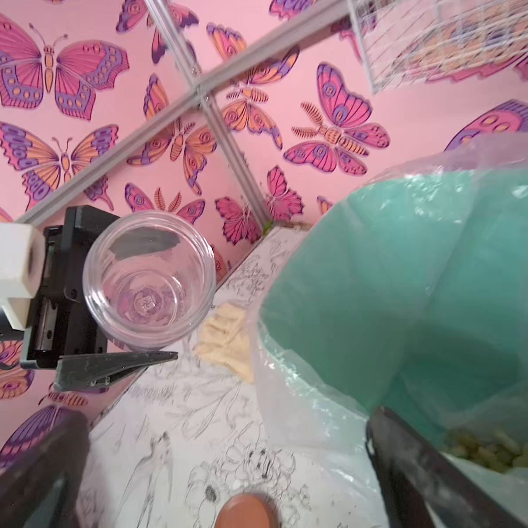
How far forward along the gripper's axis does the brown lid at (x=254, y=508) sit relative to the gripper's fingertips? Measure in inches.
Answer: 5.5 in forward.
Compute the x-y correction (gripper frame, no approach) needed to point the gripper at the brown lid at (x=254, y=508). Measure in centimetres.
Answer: You'd move 3.1 cm to the right and 33.6 cm down.
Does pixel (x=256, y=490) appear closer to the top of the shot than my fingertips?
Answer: No.
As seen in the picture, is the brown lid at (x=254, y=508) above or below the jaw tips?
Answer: The brown lid at (x=254, y=508) appears below the jaw tips in the picture.
